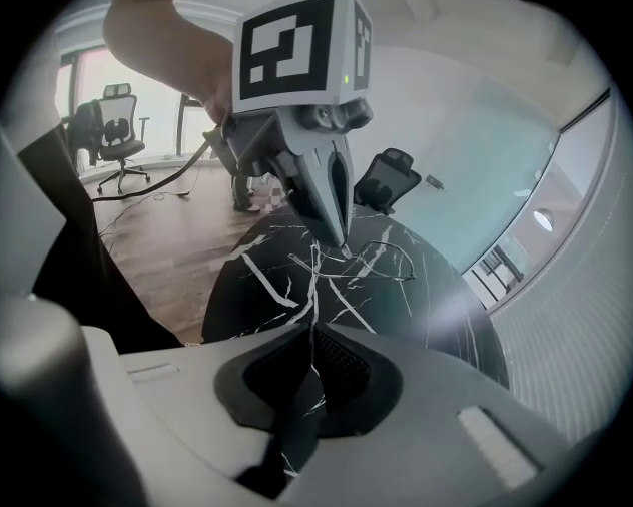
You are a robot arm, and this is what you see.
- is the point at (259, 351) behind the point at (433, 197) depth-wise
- no
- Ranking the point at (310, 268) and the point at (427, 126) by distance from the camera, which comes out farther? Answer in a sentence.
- It would be the point at (427, 126).
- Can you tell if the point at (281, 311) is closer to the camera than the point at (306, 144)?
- no
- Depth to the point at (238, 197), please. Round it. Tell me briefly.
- Depth: 1.25 m.
